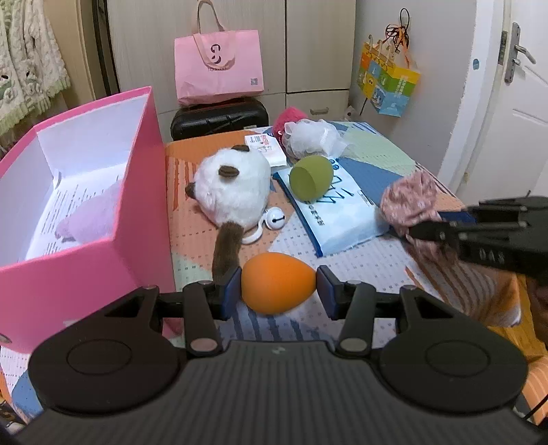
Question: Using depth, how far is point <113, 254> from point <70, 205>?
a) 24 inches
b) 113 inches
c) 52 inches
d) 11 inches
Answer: d

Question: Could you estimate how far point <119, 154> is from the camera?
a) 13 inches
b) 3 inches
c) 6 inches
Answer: a

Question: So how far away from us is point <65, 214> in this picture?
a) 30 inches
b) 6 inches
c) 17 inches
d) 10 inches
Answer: d

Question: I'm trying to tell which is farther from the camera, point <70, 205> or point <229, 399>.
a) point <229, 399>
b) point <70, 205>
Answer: b

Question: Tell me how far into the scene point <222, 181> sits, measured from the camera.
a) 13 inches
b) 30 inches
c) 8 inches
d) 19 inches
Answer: c

